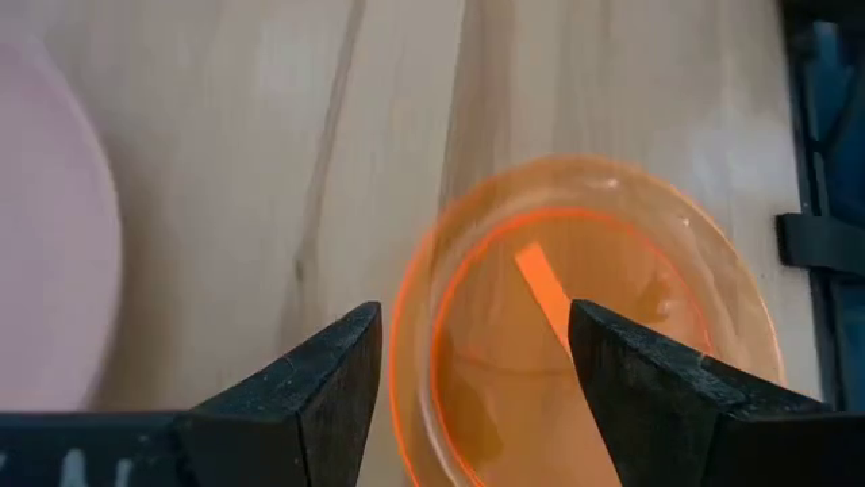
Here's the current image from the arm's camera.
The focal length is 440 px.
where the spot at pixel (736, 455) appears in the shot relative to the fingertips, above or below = Below.
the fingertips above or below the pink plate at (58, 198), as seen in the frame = Below.
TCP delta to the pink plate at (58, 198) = Left: 12.7 centimetres, up: 2.4 centimetres, forward: 3.5 centimetres.
